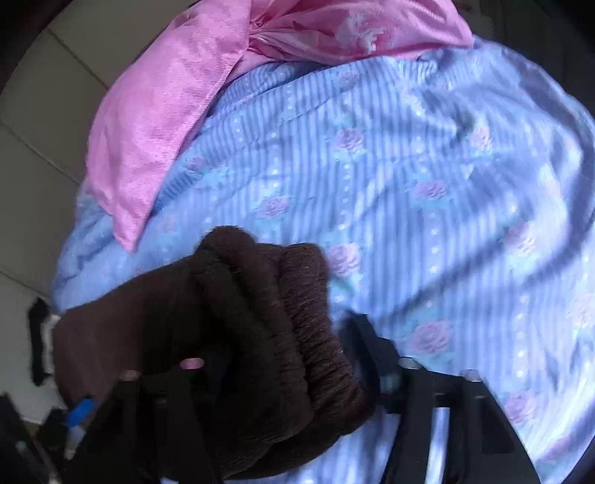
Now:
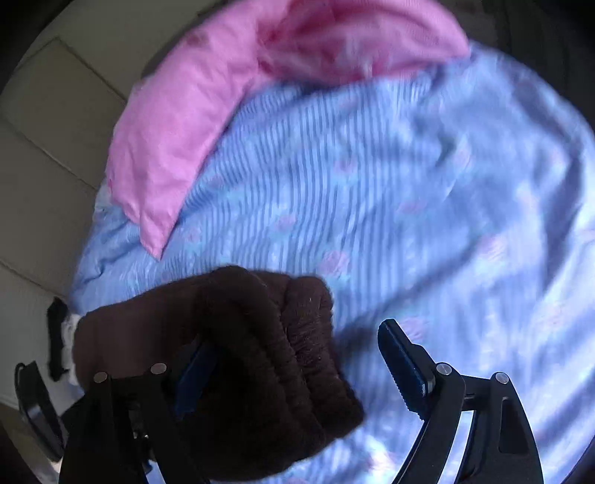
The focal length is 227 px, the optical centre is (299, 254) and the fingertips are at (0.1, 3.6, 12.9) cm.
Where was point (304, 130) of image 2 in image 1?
[300, 101]
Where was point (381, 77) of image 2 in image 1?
[384, 57]
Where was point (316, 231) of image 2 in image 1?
[314, 216]
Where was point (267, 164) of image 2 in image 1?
[254, 137]
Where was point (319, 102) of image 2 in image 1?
[317, 75]
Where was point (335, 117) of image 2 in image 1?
[336, 89]
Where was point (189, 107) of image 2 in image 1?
[171, 83]
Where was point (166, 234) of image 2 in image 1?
[140, 225]
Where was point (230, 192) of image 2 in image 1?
[211, 173]
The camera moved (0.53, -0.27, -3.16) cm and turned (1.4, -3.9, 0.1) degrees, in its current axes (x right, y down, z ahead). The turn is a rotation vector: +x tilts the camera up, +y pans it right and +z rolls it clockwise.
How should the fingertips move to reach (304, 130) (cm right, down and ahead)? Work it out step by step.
In image 1: (300, 101)
Lens distortion: too large to triangulate
Depth by eye ≈ 18.8 cm
Right of the camera ≈ 0.5 cm
Down from the camera ≈ -11.4 cm
Offset = (right, down, depth) - fingertips = (0.5, -11.4, 18.8) - (0.1, 3.6, 12.9) = (0.4, -15.0, 5.9) cm
If I closed now, would that point be between the fingertips? no
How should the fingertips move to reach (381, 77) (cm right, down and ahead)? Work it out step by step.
In image 1: (384, 57)
Lens distortion: too large to triangulate
Depth by eye ≈ 17.2 cm
Right of the camera ≈ 8.5 cm
Down from the camera ≈ -18.4 cm
Offset = (right, down, depth) - fingertips = (8.5, -18.4, 17.2) - (0.1, 3.6, 12.9) = (8.4, -22.0, 4.3) cm
If I closed now, would that point be between the fingertips? no
